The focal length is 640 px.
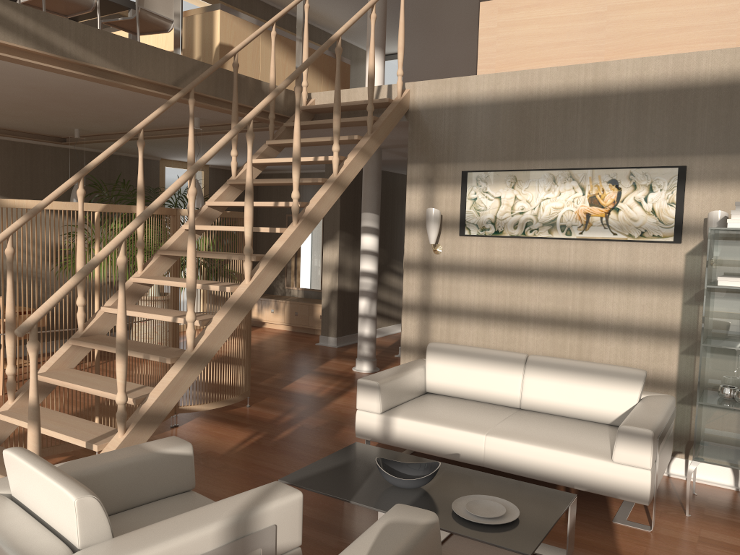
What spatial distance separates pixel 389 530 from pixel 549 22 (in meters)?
3.93

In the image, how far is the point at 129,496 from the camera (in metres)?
2.56

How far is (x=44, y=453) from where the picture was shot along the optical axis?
3874mm

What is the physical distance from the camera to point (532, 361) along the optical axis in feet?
13.8

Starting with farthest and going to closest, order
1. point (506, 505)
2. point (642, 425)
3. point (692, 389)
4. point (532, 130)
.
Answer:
1. point (532, 130)
2. point (692, 389)
3. point (642, 425)
4. point (506, 505)

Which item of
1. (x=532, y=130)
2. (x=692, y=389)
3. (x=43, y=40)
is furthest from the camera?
(x=532, y=130)

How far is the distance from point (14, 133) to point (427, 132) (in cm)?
469

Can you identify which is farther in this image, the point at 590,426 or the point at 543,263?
the point at 543,263

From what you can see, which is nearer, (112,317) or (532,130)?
(112,317)

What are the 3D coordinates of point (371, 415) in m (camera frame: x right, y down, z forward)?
(0.01, 0.87, 4.07)

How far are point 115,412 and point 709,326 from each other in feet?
14.3

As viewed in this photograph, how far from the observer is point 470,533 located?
2627 millimetres

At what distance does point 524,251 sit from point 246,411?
259 centimetres

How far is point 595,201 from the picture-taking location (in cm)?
434

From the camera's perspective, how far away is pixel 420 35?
899 cm

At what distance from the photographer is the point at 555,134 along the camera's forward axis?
4476 mm

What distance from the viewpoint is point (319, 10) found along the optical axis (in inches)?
415

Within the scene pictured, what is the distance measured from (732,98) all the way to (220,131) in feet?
13.7

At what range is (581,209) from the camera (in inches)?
173

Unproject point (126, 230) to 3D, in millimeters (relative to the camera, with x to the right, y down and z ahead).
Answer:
(-1116, -213, 2933)

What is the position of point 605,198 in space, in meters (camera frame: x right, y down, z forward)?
(1.58, -0.53, 4.31)

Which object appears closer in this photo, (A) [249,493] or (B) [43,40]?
(A) [249,493]

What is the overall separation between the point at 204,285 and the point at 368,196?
3.35 meters
